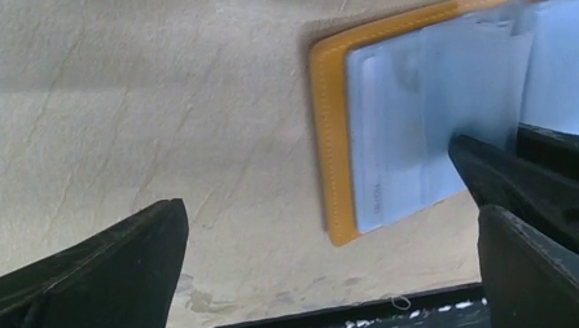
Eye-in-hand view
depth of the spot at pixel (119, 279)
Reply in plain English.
About 112 millimeters.
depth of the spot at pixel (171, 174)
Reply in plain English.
About 206 millimeters.
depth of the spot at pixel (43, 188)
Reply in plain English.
About 194 millimeters.
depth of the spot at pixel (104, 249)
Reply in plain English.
About 110 millimeters.
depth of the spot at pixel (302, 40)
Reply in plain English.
About 185 millimeters.
